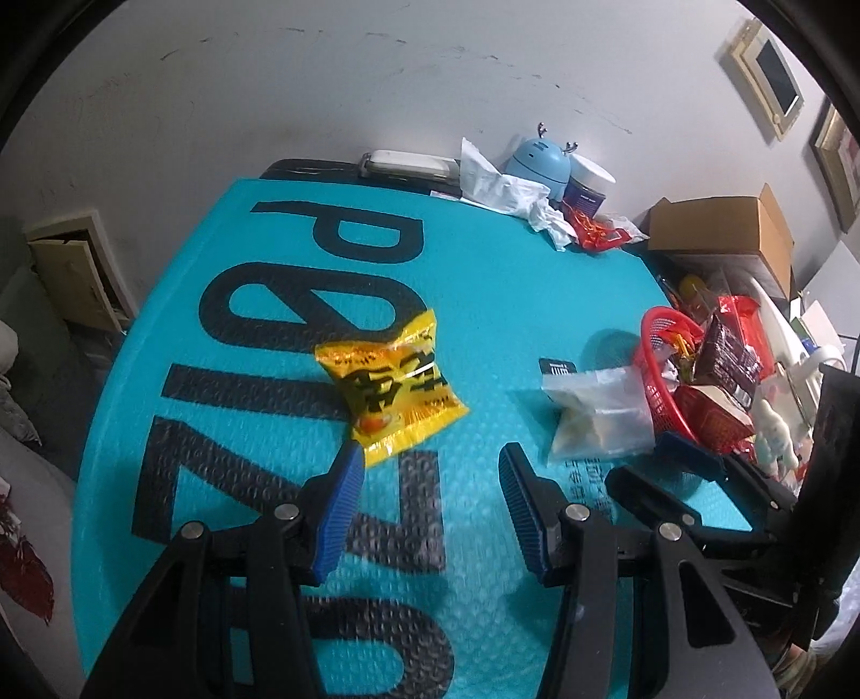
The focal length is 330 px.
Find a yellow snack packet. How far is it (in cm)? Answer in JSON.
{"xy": [398, 397], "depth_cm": 16.4}
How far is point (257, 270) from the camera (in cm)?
22.5
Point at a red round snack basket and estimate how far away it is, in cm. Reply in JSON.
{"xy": [667, 418], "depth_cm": 18.2}
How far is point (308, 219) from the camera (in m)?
0.274
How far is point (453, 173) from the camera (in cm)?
36.5
